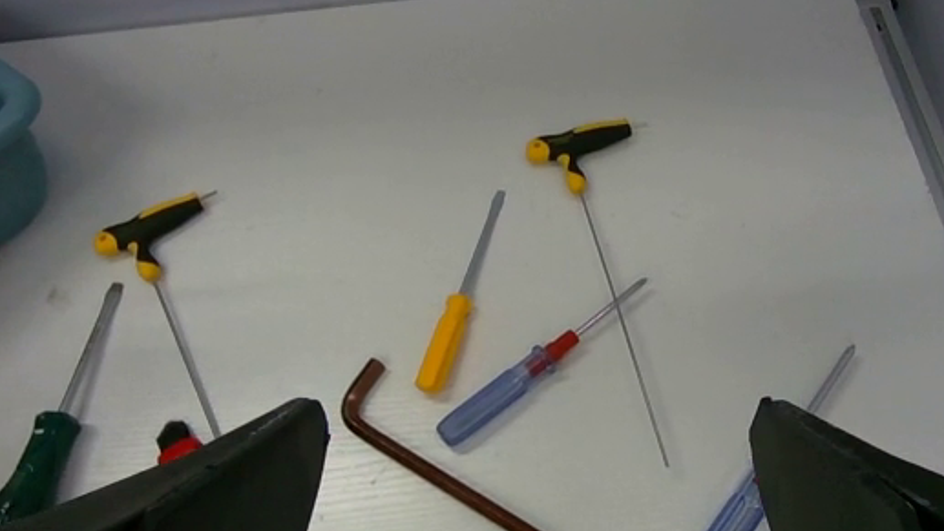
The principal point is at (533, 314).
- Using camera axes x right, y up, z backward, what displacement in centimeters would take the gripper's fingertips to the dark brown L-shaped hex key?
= -11.2, -3.6, -29.0
